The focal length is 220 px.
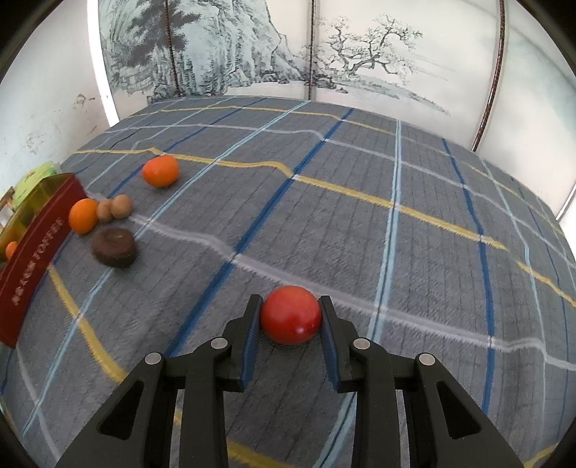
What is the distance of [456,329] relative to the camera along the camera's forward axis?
112 mm

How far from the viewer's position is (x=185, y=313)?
123 millimetres

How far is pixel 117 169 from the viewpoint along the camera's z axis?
252 millimetres

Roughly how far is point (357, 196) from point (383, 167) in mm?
80

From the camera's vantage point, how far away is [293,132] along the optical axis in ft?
0.967

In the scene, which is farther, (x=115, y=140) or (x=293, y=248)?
(x=115, y=140)

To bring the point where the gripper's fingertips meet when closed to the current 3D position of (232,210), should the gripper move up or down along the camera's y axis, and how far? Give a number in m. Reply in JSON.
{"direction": "up", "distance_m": 0.064}

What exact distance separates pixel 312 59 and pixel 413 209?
0.537 metres

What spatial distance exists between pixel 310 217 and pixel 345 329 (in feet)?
0.352

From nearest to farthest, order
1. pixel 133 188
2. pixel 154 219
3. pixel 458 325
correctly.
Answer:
1. pixel 458 325
2. pixel 154 219
3. pixel 133 188

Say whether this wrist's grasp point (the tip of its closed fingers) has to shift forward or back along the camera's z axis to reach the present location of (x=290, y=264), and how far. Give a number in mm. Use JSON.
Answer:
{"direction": "forward", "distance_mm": 20}

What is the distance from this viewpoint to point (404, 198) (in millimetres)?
201

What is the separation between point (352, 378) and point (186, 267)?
0.419ft

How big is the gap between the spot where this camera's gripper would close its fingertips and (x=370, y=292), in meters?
0.053

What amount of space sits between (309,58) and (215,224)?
57.4cm

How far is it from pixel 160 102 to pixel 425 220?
0.823 meters

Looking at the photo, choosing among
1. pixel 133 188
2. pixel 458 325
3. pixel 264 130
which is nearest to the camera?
pixel 458 325

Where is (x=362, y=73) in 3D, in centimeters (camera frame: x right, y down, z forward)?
(19.4, -43.9, 42.6)

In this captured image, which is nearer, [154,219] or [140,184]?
[154,219]

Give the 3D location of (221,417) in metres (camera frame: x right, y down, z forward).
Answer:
(-0.020, 0.052, 0.049)

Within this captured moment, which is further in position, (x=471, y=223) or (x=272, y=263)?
(x=471, y=223)

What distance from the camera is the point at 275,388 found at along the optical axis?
3.85 inches

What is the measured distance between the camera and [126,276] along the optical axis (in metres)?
0.137

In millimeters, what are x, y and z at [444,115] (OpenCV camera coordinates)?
(406, -331, 394)

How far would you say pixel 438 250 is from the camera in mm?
158

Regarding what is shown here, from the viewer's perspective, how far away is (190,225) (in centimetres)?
17.2

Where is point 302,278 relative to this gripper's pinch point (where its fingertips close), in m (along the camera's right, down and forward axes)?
(0.009, -0.014, 0.013)
